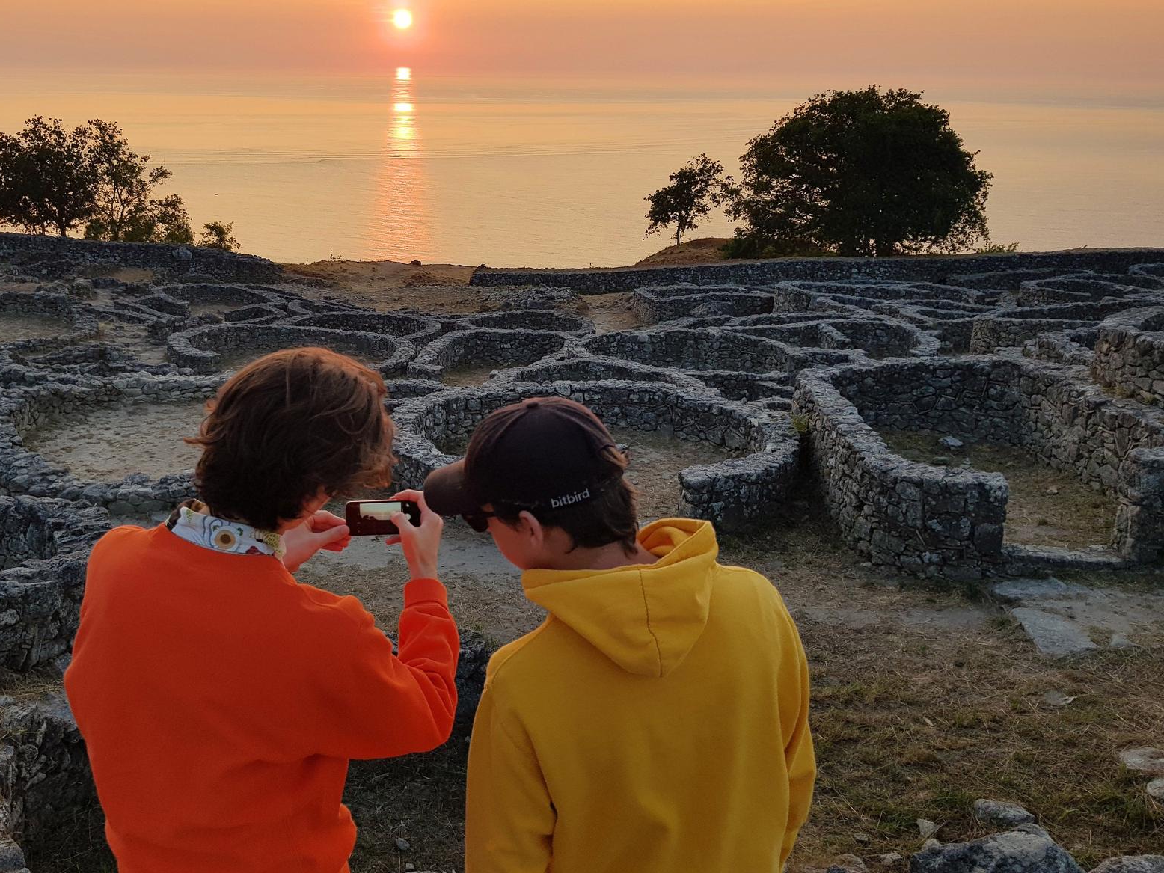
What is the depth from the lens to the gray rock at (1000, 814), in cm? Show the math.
Opposite edges: (973, 808), (1035, 818)
Physical size across the line of sight ≈ 34.9 cm
Apparent size = √((1035 - 973)² + (818 - 808)²) = 63 px
Focal length ≈ 1020 px
Distance = focal length × physical size / apparent size = 1020 × 34.9 / 63 = 565.0 cm
